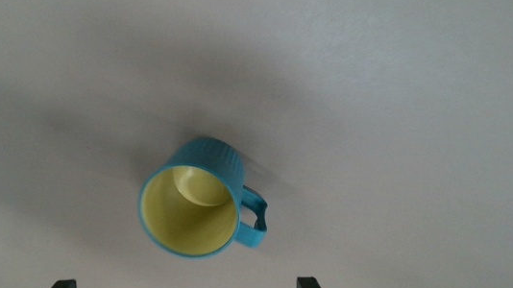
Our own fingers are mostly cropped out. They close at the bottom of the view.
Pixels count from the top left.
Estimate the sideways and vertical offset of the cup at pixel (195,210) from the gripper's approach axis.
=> left 0.004 m; down 0.026 m
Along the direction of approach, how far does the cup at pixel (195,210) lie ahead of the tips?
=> 0.208 m
